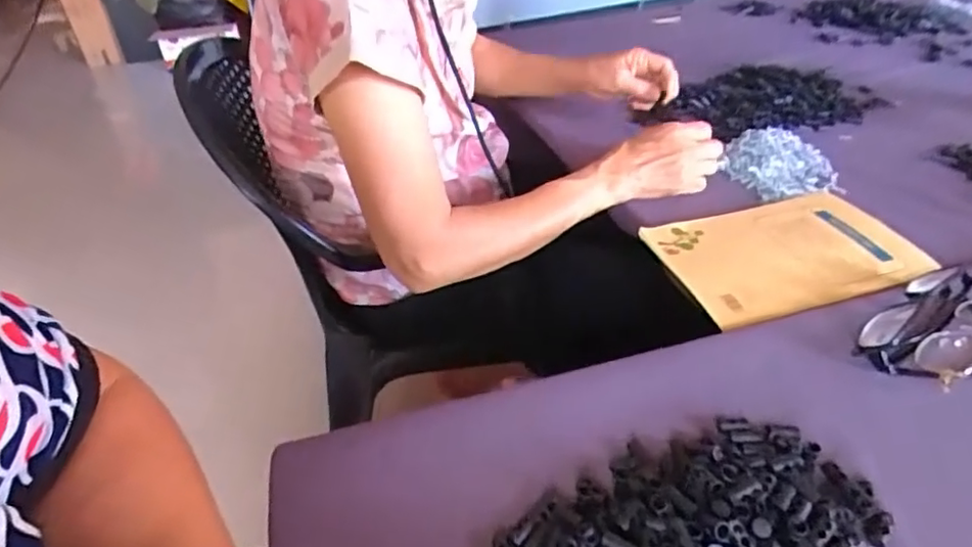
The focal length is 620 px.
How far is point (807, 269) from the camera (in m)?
0.548
